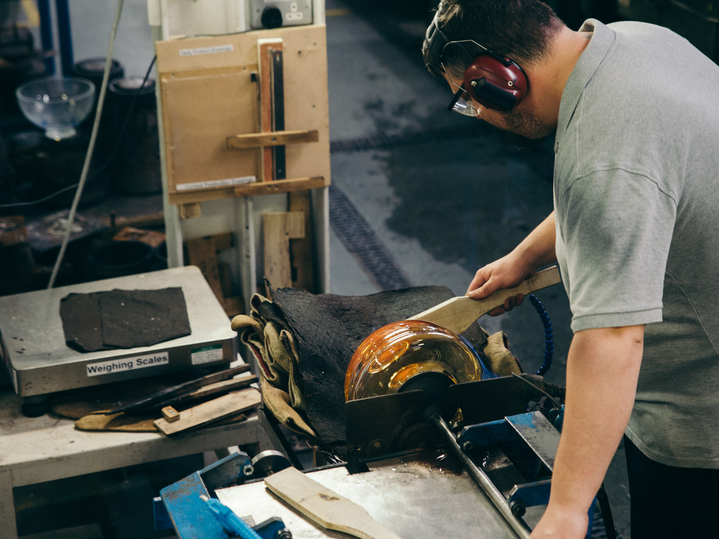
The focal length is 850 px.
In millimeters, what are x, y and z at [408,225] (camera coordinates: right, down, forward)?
(265, -239, 4595)

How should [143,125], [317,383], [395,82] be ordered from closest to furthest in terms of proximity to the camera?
[317,383], [143,125], [395,82]

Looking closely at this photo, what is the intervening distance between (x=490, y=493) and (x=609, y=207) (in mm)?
524

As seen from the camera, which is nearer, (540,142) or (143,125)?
(540,142)

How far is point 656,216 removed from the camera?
3.87 ft

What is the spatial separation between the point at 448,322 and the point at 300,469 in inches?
19.7

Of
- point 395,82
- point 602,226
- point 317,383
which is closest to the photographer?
point 602,226

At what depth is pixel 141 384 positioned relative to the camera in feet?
7.62

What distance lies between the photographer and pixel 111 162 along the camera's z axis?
4.27 meters

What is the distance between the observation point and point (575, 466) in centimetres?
121

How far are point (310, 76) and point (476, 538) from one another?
178 centimetres

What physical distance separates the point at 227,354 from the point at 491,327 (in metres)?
1.65

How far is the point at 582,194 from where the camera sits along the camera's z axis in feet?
3.95

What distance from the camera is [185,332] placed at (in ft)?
7.56

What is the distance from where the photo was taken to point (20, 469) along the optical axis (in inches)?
79.1

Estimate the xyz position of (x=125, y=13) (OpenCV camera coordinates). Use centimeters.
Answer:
(-221, -242, 813)

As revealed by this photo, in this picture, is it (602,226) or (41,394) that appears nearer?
(602,226)

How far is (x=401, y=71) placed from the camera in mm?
6775

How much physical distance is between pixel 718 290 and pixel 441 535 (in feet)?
1.91

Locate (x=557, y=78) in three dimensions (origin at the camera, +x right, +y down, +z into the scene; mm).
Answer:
(310, -298, 1338)

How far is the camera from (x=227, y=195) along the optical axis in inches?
110

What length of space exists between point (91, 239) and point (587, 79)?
8.56 feet

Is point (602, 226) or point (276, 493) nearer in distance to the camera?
point (602, 226)
